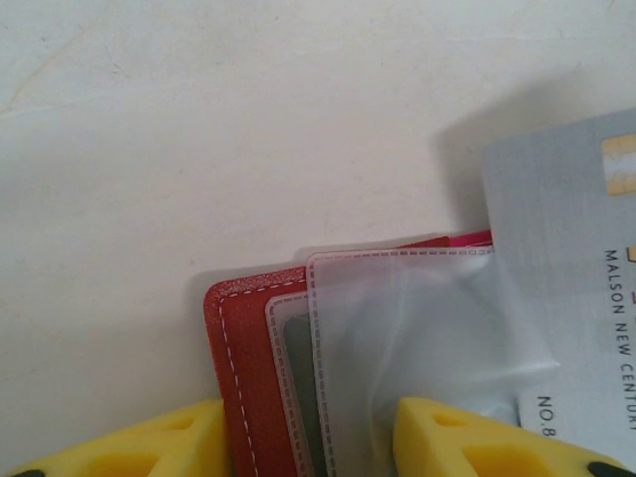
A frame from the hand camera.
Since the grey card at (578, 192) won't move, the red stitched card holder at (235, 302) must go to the right in the image to meet it.
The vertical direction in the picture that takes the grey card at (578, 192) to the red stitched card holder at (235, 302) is down.
